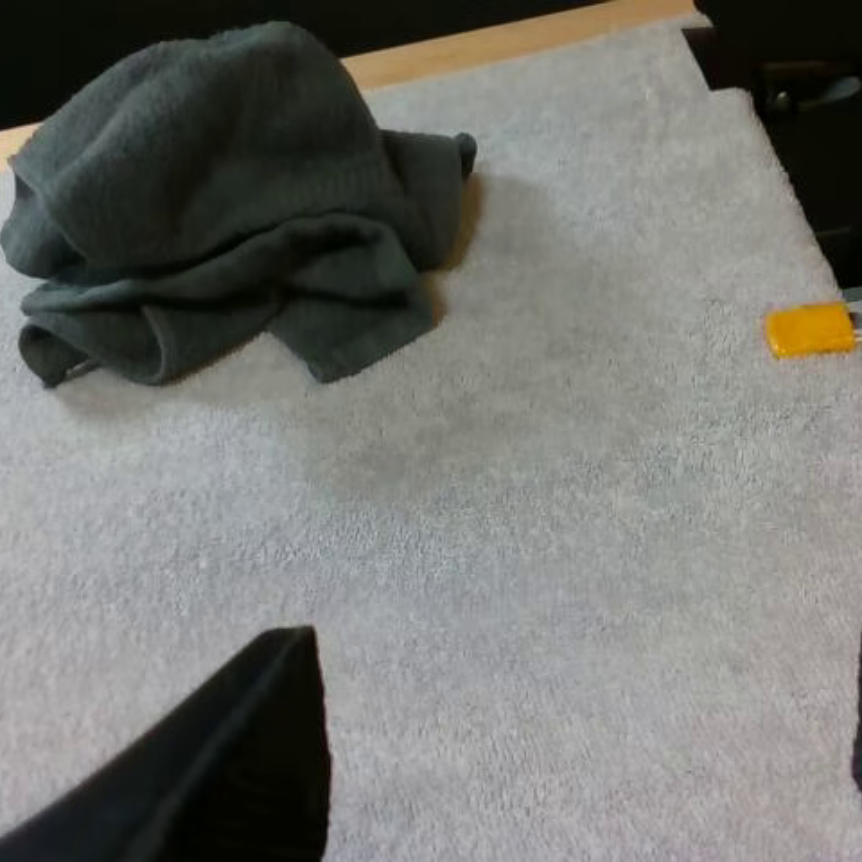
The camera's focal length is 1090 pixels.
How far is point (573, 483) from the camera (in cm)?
42.5
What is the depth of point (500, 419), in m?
0.457
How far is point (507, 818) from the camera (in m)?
0.339
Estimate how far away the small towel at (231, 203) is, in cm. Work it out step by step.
Physical size ~ 20.5 cm
Edge pixels: (13, 206), (460, 200)
Size in pixels = sqrt((460 - 13)**2 + (206 - 200)**2) = 447 px
Depth = focal length * physical size / size in pixels = 1090 * 20.5 / 447 = 50.0 cm
